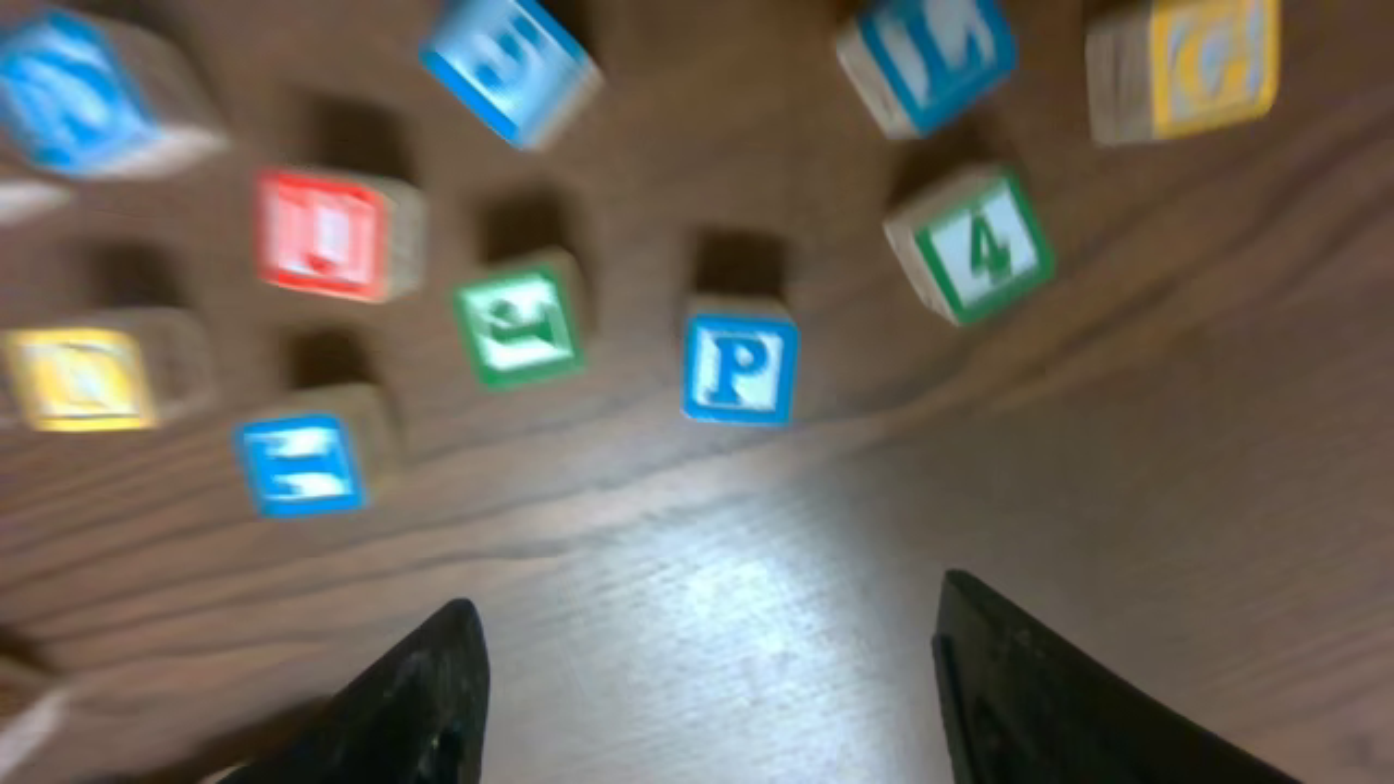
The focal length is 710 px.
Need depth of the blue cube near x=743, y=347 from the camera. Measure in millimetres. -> 194 mm.
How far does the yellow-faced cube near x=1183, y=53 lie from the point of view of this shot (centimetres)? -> 17 cm.
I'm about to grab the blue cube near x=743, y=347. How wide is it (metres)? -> 0.03 m.
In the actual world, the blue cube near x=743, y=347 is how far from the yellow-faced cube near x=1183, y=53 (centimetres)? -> 13 cm.
